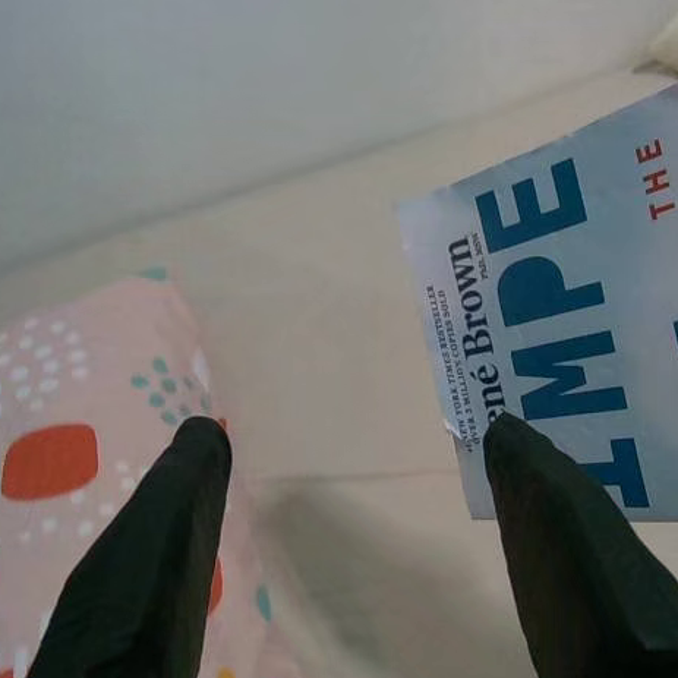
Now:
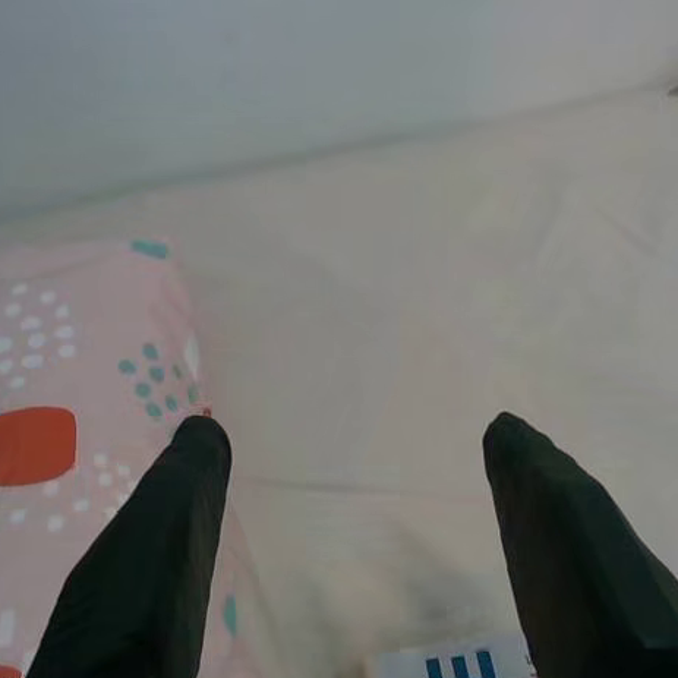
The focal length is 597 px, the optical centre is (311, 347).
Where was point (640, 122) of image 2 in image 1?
[611, 102]
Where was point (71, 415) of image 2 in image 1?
[90, 429]
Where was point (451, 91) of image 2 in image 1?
[423, 96]
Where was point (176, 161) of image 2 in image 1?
[167, 196]
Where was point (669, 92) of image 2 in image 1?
[634, 71]
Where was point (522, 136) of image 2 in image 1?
[497, 130]
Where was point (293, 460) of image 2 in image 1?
[311, 457]
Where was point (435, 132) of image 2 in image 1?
[413, 137]
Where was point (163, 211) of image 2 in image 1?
[160, 244]
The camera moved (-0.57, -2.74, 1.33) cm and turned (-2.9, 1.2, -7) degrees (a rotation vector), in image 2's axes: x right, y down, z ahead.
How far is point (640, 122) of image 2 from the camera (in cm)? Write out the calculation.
Match in image 1: (611, 102)
Lens distortion: small
Corrected for the turn = (611, 102) rotated by (2.9, -1.2, 7) degrees = (631, 107)
Parallax in y = 107 - 122 = -15 px
Pixels from centre = 107 - 347 = -240 px
Depth = (focal length · move down - pixels from centre · move ahead) / parallax = (597 · (-2.74) - (-240) · 1.33) / (-15) = (-1635.78 - (-319.2)) / (-15) = -1316.58 / (-15) = 87.8 cm
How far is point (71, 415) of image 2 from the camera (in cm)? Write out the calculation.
Match in image 1: (90, 429)
Lens distortion: small
Corrected for the turn = (90, 429) rotated by (2.9, -1.2, 7) degrees = (70, 371)
Parallax in y = 371 - 415 = -44 px
Pixels from centre = 371 - 347 = 24 px
Depth = (focal length · move down - pixels from centre · move ahead) / parallax = (597 · (-2.74) - 24 · 1.33) / (-44) = (-1635.78 - 31.92) / (-44) = -1667.7 / (-44) = 37.9 cm
